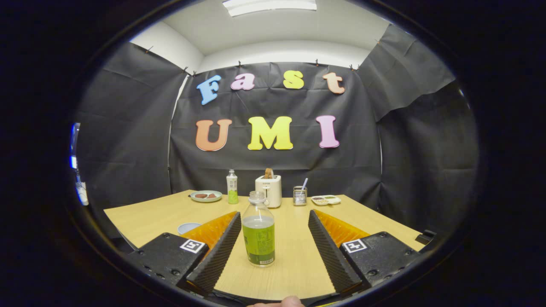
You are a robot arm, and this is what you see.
please estimate depth for the green label at (258, 232)
Answer in m.
0.178 m
Estimate how far from the lens the surface at (321, 165) is. Answer in m.
0.921 m
What's the camera depth reading for the surface at (244, 69)? Answer in m.
1.046 m
The light blue round cup at (188, 227) vs the small tray at (326, 199), which is nearer the lens?
The light blue round cup
What is the distance between the camera and the metal holder at (300, 195)? Answer in m.
0.691 m
Not the pixel distance, the real one: how far is the green label at (258, 232) from the white toaster at (269, 190)? Answer in m.
0.471 m
Tell which is farther away: the surface at (321, 136) or the green plate at (206, 196).
The surface at (321, 136)
Is the surface at (194, 206) more remote from the camera than the surface at (380, 98)?
No
